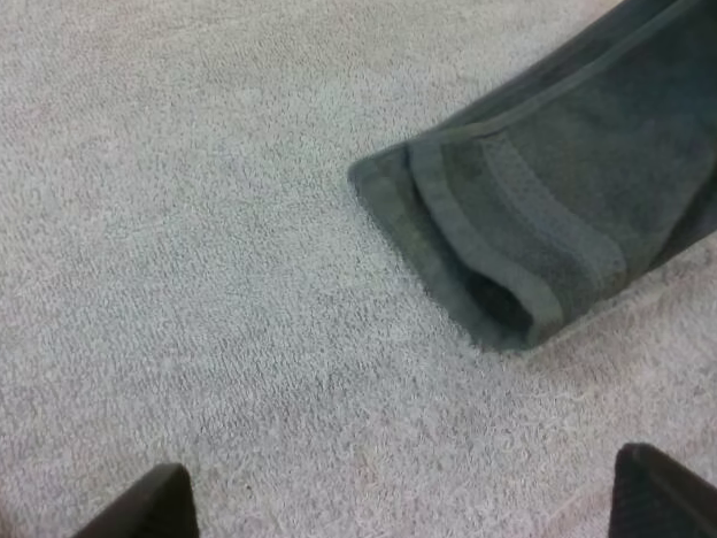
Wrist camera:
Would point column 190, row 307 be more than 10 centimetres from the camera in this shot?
yes
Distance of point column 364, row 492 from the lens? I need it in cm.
28.7 centimetres
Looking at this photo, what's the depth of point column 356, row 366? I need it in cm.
30.7 centimetres
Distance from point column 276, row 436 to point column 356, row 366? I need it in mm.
47 millimetres
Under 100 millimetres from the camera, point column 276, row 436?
no
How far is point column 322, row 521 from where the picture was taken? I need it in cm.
27.7 centimetres
